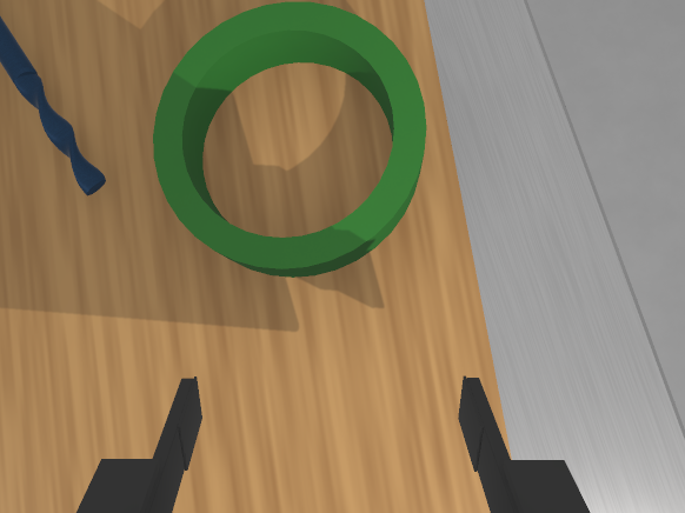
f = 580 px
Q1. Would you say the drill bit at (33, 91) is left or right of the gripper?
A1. left

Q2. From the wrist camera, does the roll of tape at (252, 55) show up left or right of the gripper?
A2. left

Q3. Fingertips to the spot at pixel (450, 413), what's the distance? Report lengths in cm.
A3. about 6.0 cm

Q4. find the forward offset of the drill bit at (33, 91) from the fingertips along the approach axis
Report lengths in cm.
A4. about 10.7 cm

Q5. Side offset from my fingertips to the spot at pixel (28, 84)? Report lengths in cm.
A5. left: 12.5 cm

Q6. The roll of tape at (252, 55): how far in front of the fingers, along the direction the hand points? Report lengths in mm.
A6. about 98 mm

